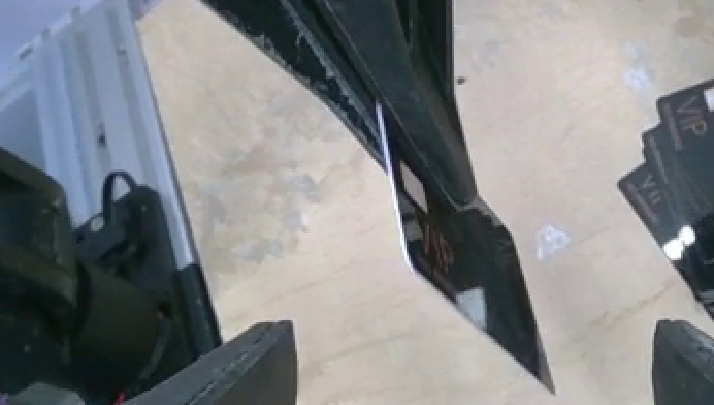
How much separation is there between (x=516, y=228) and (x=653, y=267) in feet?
0.233

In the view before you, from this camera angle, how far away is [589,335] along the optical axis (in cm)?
38.4

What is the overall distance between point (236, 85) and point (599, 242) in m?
0.273

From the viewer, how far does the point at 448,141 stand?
209 millimetres

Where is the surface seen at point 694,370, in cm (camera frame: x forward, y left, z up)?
(11.2, -4.4, -2.2)

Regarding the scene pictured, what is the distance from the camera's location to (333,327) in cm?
45.9

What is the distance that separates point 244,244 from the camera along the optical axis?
51.7cm

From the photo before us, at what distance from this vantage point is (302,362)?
461 mm

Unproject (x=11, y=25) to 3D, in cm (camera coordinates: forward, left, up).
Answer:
(68.7, 24.8, 12.9)

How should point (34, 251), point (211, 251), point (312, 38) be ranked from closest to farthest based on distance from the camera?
point (312, 38)
point (34, 251)
point (211, 251)

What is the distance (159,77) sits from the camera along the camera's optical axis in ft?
2.045

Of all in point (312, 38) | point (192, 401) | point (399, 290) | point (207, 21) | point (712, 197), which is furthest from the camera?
point (207, 21)

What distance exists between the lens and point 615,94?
427 mm

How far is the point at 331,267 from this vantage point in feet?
1.564

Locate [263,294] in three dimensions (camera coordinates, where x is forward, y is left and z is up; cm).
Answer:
(49.4, 4.9, -4.9)

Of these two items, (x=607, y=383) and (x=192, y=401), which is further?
(x=607, y=383)

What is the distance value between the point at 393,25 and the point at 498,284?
7.4 centimetres

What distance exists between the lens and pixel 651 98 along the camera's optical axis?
41.4cm

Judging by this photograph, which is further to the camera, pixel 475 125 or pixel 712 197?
pixel 475 125

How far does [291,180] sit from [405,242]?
1.087 feet

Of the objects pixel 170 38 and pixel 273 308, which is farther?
pixel 170 38

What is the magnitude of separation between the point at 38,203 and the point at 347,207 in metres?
0.151

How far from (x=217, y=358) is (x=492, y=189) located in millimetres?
332
